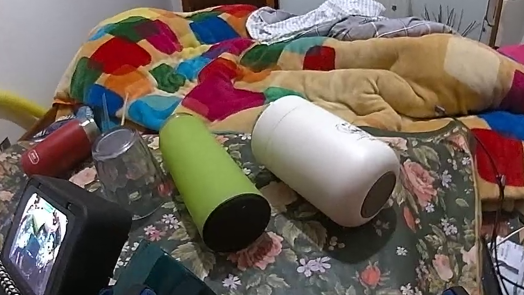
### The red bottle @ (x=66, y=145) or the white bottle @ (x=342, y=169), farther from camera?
the red bottle

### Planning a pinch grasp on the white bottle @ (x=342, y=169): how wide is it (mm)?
77 millimeters

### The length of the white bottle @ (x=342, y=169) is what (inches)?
5.6 inches

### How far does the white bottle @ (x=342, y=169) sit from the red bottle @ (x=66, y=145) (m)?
0.367 meters

